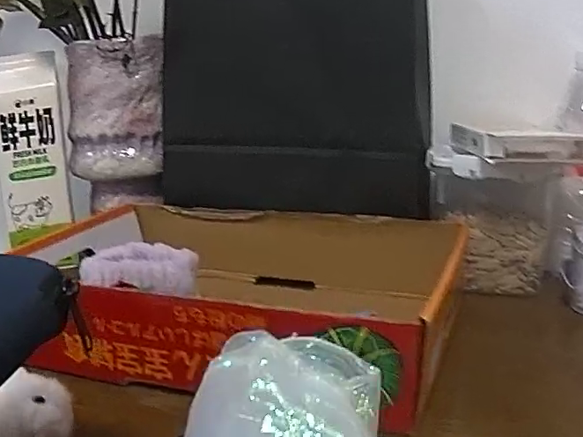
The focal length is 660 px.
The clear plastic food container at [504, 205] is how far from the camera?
21.6 inches
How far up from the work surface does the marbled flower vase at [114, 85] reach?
8.9 inches
